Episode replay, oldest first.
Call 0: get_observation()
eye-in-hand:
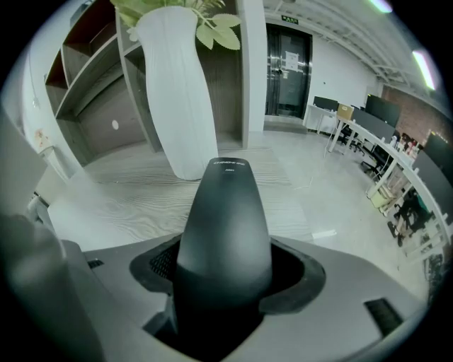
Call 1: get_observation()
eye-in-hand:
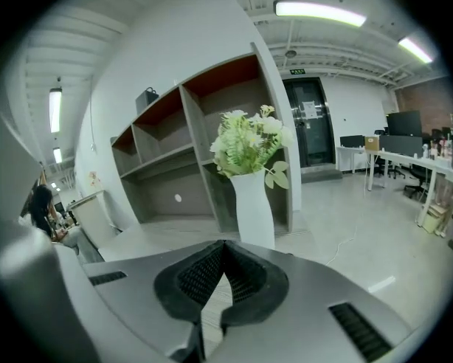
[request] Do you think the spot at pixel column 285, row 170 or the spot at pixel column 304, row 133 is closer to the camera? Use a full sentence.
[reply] Of the spot at pixel column 285, row 170 and the spot at pixel column 304, row 133, the lower depth value goes to the spot at pixel column 285, row 170.
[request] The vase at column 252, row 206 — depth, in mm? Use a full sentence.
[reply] The estimated depth of the vase at column 252, row 206 from the camera is 224 millimeters.
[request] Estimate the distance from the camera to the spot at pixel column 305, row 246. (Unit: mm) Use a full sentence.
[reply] The depth at the spot at pixel column 305, row 246 is 249 millimeters.
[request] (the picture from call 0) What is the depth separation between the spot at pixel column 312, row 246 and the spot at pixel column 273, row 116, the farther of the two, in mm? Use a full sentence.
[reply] From the viewpoint, the spot at pixel column 273, row 116 is farther than the spot at pixel column 312, row 246 by approximately 2200 millimeters.
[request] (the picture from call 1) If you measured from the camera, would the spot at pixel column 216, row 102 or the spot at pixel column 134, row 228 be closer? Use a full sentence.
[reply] Of the two, the spot at pixel column 216, row 102 and the spot at pixel column 134, row 228, the one nearest the camera is the spot at pixel column 216, row 102.
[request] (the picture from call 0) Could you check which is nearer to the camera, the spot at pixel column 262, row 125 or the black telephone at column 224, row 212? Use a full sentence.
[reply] Comparing how far the spot at pixel column 262, row 125 and the black telephone at column 224, row 212 are from the camera, the nearer is the black telephone at column 224, row 212.
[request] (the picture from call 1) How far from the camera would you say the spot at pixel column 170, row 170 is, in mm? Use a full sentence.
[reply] Relative to the camera, the spot at pixel column 170, row 170 sits at a depth of 564 millimeters.
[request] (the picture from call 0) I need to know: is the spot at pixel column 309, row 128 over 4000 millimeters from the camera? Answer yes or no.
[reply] no
